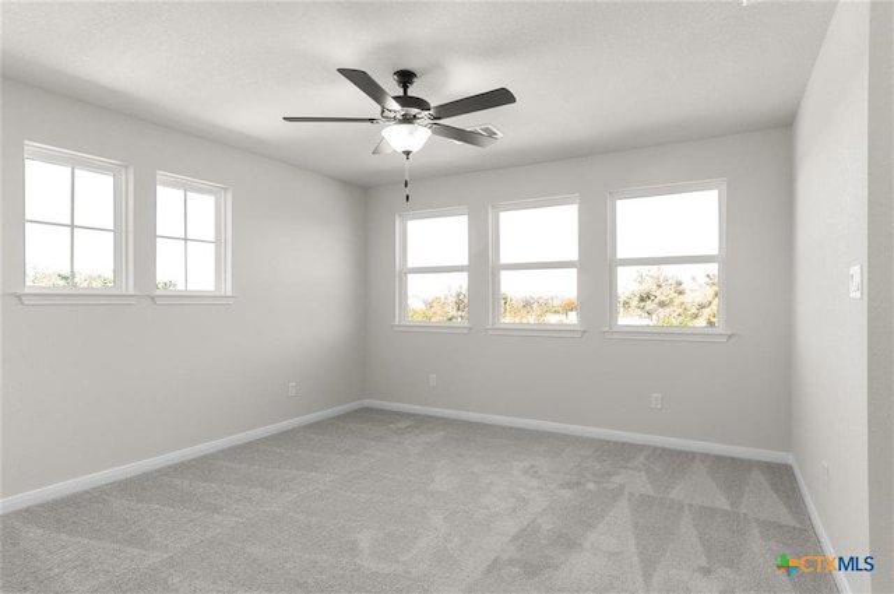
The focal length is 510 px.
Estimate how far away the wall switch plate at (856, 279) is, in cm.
192.5
